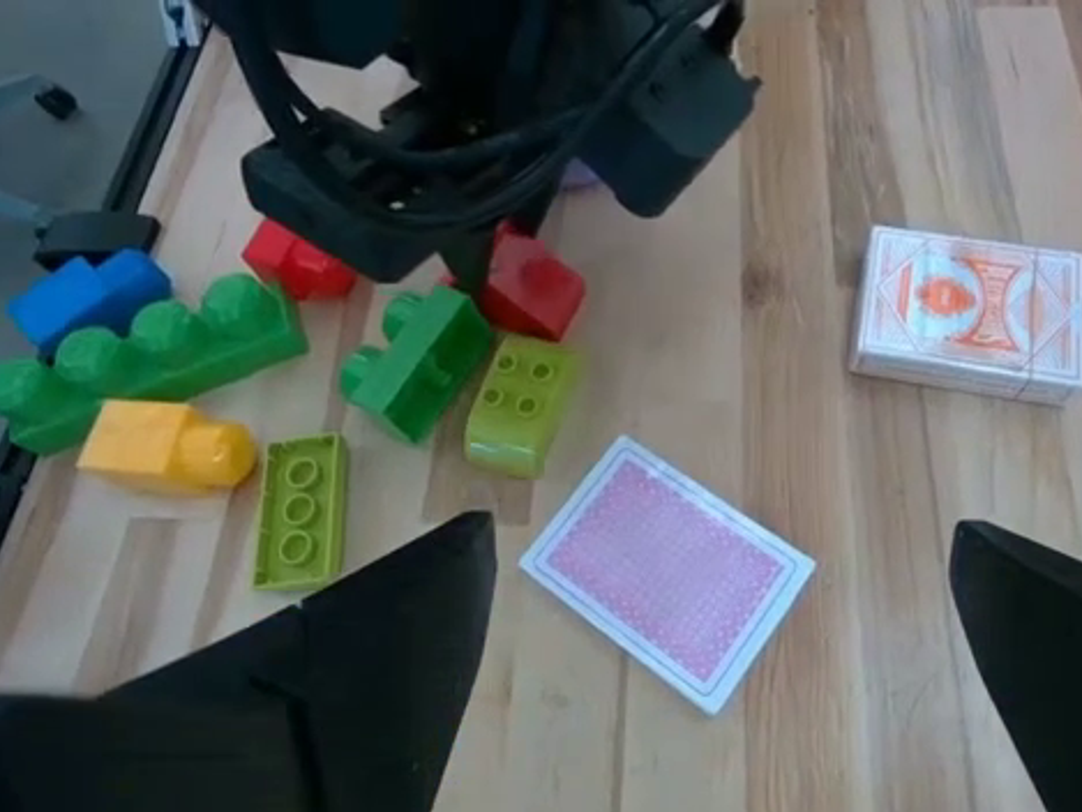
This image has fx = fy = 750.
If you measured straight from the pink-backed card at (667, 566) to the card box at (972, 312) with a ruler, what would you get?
~6.5 inches

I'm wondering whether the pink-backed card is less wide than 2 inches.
no

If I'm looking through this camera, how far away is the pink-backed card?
Around 11.0 inches.

